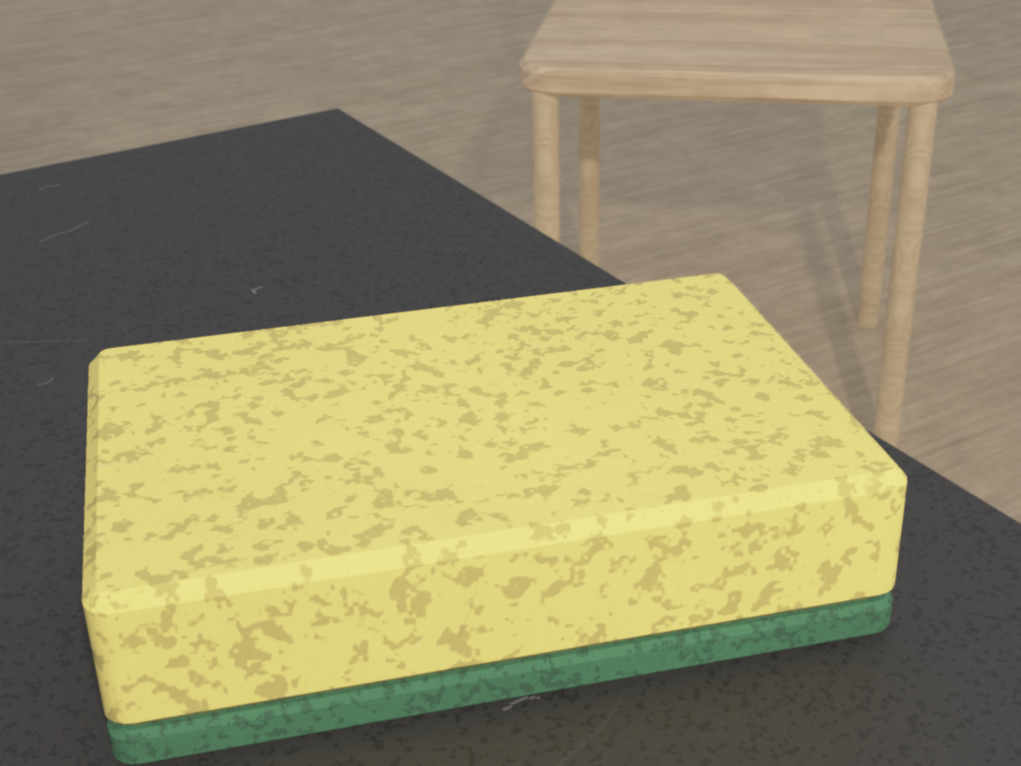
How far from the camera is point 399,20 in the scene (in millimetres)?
3462

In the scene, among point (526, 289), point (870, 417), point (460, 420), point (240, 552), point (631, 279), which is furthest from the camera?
point (631, 279)

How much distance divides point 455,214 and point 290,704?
7.51 inches

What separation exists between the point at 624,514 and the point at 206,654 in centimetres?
5.8

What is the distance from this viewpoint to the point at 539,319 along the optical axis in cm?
25.0

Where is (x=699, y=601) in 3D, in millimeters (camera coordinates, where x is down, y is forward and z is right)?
(31, 206, 26)

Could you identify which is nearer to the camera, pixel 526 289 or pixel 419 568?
pixel 419 568

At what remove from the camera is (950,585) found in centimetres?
22.8

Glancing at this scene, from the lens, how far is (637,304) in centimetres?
25.5

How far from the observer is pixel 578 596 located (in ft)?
0.66

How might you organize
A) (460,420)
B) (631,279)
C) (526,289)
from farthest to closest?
1. (631,279)
2. (526,289)
3. (460,420)

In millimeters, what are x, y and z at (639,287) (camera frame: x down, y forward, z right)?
(-17, 261, 23)

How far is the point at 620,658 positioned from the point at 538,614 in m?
0.02

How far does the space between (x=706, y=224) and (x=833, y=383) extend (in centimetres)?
53.9

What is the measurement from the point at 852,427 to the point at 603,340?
0.05m

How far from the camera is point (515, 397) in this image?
227 mm

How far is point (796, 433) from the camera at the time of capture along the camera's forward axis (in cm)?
21.5

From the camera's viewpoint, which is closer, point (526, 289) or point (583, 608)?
point (583, 608)

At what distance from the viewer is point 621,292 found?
0.26 m

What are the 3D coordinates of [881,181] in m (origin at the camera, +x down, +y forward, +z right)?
(-0.258, 1.885, 0.475)

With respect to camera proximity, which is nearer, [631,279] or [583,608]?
[583,608]

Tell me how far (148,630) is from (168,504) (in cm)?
2.2

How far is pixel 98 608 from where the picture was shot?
0.605ft
